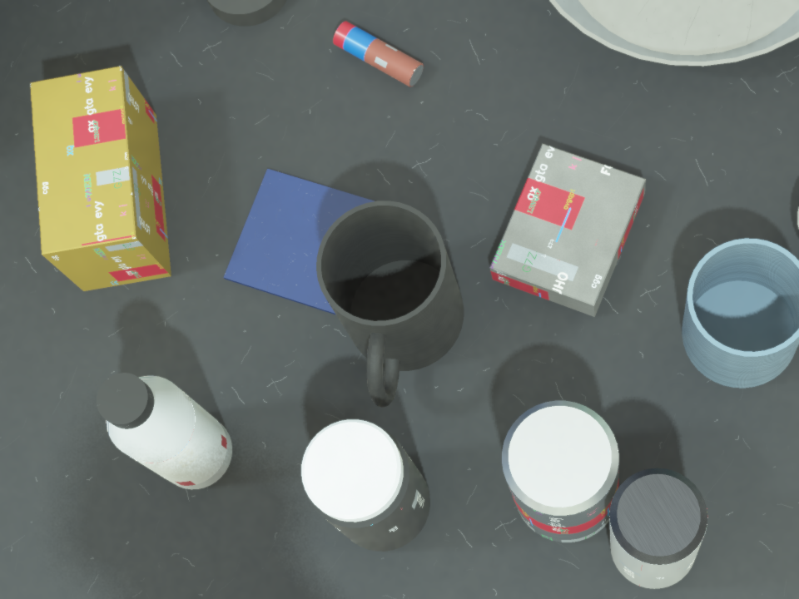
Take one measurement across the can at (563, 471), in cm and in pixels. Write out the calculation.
Real size ≈ 6.4 cm
Opposite edges: (503, 471), (617, 471)
Size in pixels = 617 - 503 = 114 px
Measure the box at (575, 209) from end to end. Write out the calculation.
Real size ≈ 9.6 cm
Opposite edges: (540, 296), (595, 162)
Size in pixels = √((595 - 540)² + (296 - 162)²) = 145 px
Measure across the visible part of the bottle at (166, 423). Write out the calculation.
Real size ≈ 4.8 cm
Opposite edges: (137, 460), (189, 396)
Size in pixels = √((189 - 137)² + (460 - 396)²) = 82 px
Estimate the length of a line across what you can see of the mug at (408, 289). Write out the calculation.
Real size ≈ 7.5 cm
Opposite edges: (340, 321), (452, 269)
Size in pixels = √((452 - 340)² + (321 - 269)²) = 123 px
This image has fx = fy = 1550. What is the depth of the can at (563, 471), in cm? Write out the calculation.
Distance from the camera = focal length × real size / size in pixels = 1550 × 6.4 / 114 = 87.0 cm
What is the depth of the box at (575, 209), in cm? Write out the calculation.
Distance from the camera = focal length × real size / size in pixels = 1550 × 9.6 / 145 = 102.6 cm
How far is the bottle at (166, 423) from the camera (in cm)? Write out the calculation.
Distance from the camera = focal length × real size / size in pixels = 1550 × 4.8 / 82 = 90.7 cm
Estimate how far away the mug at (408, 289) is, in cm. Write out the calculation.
Distance from the camera = focal length × real size / size in pixels = 1550 × 7.5 / 123 = 94.5 cm
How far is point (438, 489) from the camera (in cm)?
100.1
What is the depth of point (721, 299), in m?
1.007
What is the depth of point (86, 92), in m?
1.022
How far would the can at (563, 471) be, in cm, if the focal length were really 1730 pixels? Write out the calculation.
Distance from the camera = focal length × real size / size in pixels = 1730 × 6.4 / 114 = 97.1 cm
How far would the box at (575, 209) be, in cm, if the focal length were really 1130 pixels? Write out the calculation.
Distance from the camera = focal length × real size / size in pixels = 1130 × 9.6 / 145 = 74.8 cm
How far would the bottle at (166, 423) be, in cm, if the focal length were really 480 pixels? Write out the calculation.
Distance from the camera = focal length × real size / size in pixels = 480 × 4.8 / 82 = 28.1 cm
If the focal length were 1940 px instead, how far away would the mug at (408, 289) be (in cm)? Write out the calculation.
Distance from the camera = focal length × real size / size in pixels = 1940 × 7.5 / 123 = 118.3 cm
